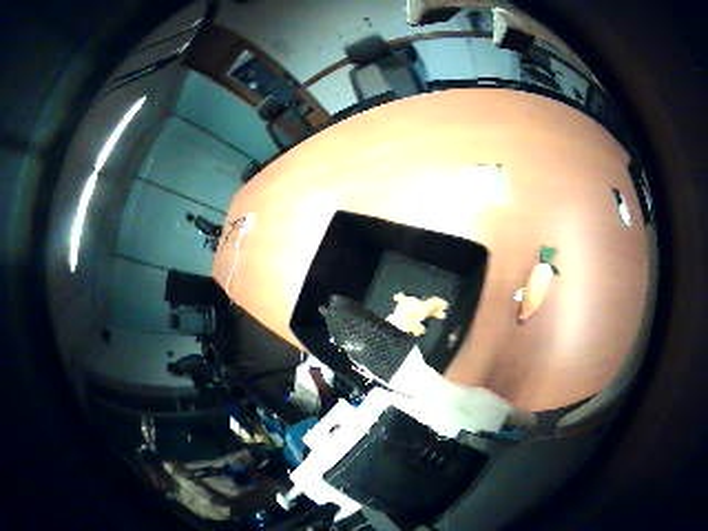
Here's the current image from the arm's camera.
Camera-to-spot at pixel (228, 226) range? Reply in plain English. From the viewpoint of this photo, the spot at pixel (228, 226) is 169.7 cm away.
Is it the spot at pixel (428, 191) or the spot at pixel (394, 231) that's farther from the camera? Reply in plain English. Comparing the spot at pixel (394, 231) and the spot at pixel (428, 191), the more distant object is the spot at pixel (428, 191).
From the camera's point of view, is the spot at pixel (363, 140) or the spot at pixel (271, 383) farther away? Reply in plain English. Looking at the spot at pixel (271, 383) and the spot at pixel (363, 140), the one further back is the spot at pixel (271, 383).
